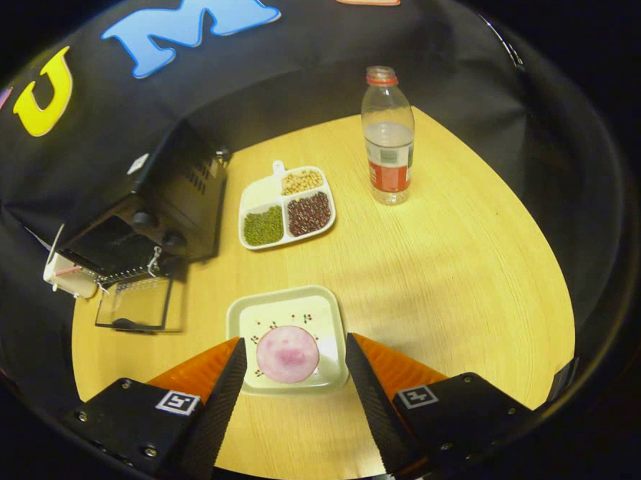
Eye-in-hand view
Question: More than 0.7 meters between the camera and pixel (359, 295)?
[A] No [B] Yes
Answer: A

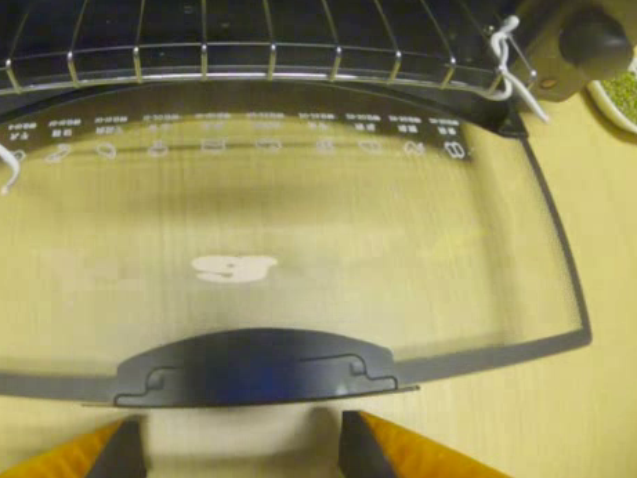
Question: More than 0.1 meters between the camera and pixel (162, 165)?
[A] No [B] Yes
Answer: B

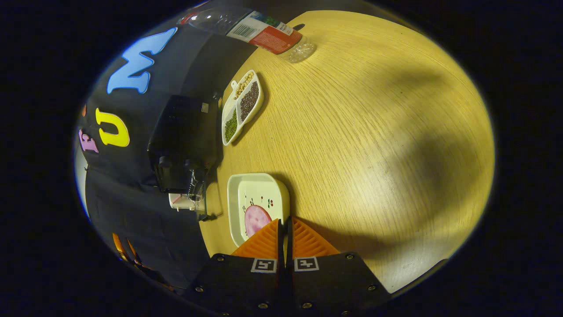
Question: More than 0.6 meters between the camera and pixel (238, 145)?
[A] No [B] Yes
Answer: A

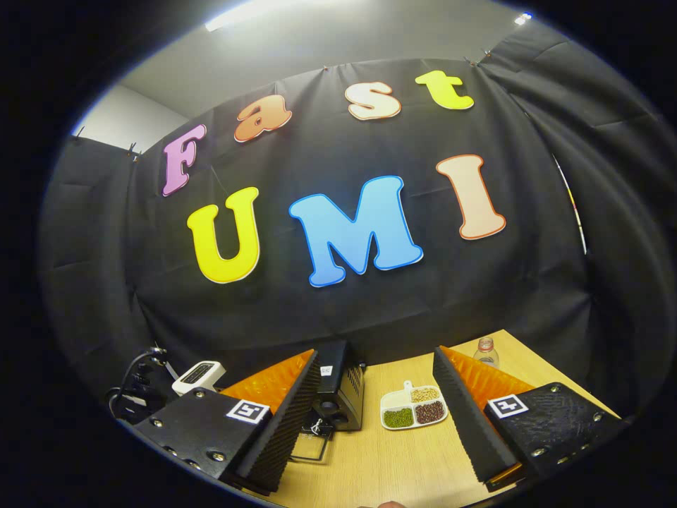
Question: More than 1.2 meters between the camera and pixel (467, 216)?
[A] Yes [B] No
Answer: B

